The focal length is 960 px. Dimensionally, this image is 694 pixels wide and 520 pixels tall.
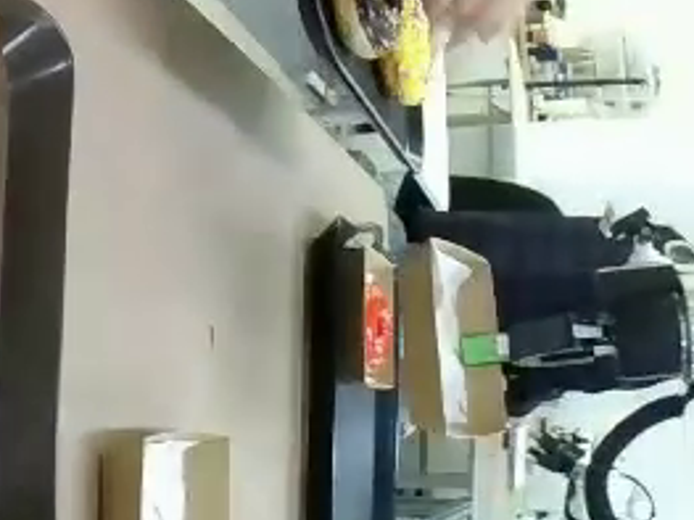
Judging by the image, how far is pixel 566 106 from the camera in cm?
504.8

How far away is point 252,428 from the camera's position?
760 millimetres

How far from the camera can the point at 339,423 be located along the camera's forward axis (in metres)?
0.967

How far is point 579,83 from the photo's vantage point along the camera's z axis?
5043 millimetres

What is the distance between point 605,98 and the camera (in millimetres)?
4977

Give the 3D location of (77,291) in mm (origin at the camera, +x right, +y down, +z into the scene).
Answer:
(-148, 16, 515)

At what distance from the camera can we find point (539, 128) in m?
5.062

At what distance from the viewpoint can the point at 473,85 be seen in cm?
486.9

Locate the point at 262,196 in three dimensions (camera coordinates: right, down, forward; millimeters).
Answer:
(-70, -54, 808)

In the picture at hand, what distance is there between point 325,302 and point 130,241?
388 mm

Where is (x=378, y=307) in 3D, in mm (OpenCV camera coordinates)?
(33, 49, 995)

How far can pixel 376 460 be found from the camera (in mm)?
1125

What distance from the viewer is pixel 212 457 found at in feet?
2.100

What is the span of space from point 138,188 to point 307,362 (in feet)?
1.181
